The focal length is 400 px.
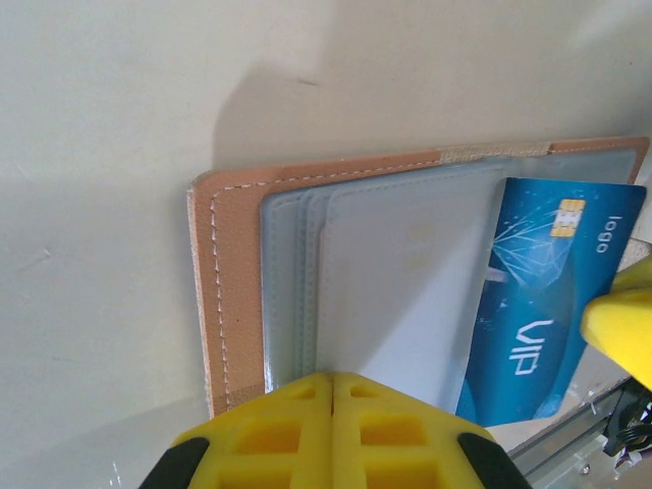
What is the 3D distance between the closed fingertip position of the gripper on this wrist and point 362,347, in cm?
1.2

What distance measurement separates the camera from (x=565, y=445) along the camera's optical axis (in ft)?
0.845

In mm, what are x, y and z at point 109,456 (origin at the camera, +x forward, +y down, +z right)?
(81, 43, -44)

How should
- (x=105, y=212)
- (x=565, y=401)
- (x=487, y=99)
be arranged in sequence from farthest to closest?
1. (x=565, y=401)
2. (x=487, y=99)
3. (x=105, y=212)

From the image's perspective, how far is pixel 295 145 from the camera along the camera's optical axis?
0.077 metres

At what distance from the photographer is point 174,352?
0.261 feet

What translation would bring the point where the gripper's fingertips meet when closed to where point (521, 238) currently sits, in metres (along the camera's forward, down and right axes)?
(0.013, -0.036, 0.050)

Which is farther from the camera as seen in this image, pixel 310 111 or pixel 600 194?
pixel 600 194

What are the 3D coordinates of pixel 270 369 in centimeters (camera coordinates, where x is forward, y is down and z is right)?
(8.5, 2.7, -1.2)

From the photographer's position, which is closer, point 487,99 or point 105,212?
point 105,212

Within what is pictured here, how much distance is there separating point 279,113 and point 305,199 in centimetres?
1.6

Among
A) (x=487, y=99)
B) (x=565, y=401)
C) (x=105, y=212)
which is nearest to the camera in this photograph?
(x=105, y=212)

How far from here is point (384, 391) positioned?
0.079m

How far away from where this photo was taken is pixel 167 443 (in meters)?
0.087

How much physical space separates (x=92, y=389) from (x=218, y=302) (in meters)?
0.028

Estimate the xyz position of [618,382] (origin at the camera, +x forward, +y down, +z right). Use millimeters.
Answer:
(266, 93, 196)

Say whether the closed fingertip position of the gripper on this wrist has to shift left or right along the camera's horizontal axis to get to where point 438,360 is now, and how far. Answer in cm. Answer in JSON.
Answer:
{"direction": "right", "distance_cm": 3.1}

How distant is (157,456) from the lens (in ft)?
0.285

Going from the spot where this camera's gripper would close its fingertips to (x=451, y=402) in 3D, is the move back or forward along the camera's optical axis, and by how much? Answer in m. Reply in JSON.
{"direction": "forward", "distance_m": 0.036}

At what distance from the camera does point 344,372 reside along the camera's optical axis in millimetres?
89

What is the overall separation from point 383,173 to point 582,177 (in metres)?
0.079

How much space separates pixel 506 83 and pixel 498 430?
0.157 metres

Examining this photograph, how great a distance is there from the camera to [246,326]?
3.11 inches

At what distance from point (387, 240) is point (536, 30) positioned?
68 mm

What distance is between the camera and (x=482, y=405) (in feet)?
0.426
